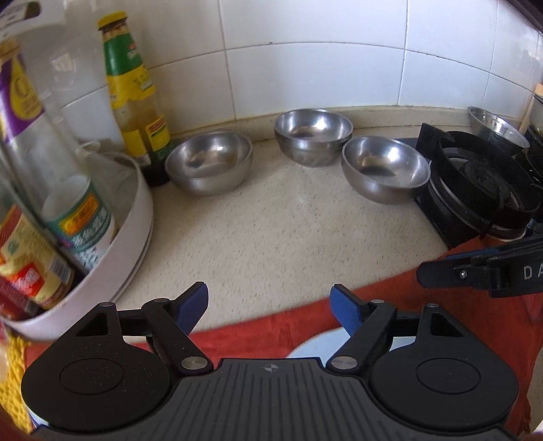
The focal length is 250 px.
Query: Locate a white round rack and estimate the distance from the camera (metres).
Result: (112, 258), 0.21 metres
Query: So how far away from us is the surface at (79, 111) in this picture (metres)? A rough figure will do. Digits only.
Result: 0.30
Query: The green-labelled bottle at pixel (136, 98) — depth (metres)? A rough figure will do. Digits only.
Result: 0.26
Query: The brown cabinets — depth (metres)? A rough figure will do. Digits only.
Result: no brown cabinets in view
